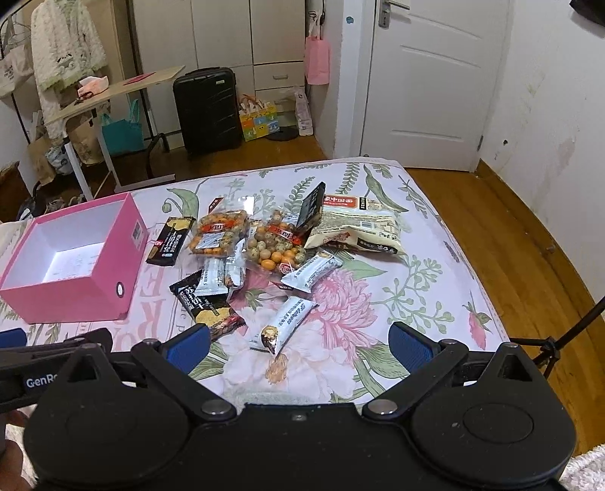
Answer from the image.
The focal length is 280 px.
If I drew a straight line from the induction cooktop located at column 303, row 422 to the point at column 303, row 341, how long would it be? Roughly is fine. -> can't see any induction cooktop
What distance separates the point at column 311, row 52 from the camera? Roughly is fine. -> 1183 mm
Is the point at column 231, row 229 less than 700 mm out from the lens? Reply YES or NO. -> YES
Depth to the cream bag located at column 355, row 226, please. Roughly is fine. -> 427 mm
